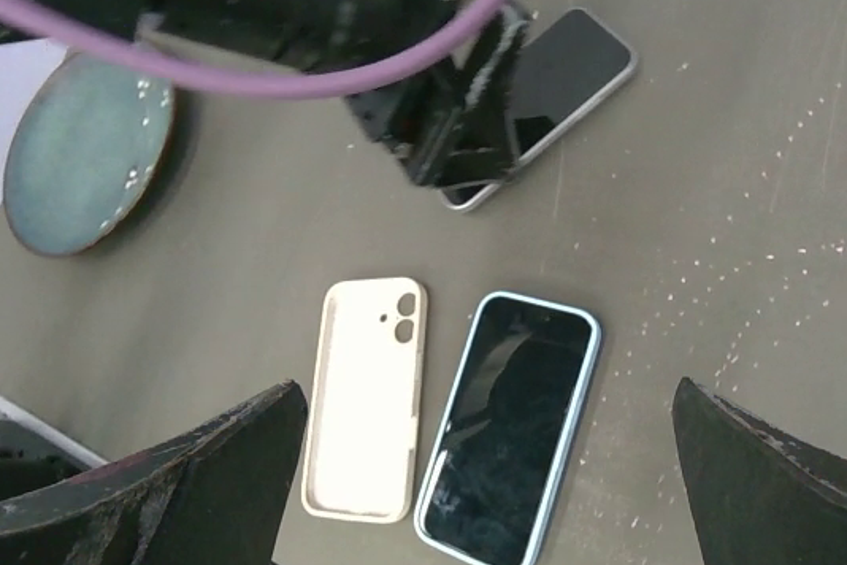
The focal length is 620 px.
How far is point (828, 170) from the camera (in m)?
0.327
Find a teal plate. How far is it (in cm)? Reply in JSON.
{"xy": [89, 140], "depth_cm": 56.7}
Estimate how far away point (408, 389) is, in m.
0.391
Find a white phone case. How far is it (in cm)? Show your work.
Pixel: (365, 400)
Edges: (354, 519), (376, 279)
Size in the image = √((376 - 354)² + (519 - 279)²) = 241 px
True size ≈ 15.5 cm
Distance from the camera = focal length · true size / size in the image = 620 · 15.5 / 241 = 39.9 cm
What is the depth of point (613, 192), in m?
0.370
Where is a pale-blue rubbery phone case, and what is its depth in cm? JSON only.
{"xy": [548, 500], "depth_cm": 33.2}
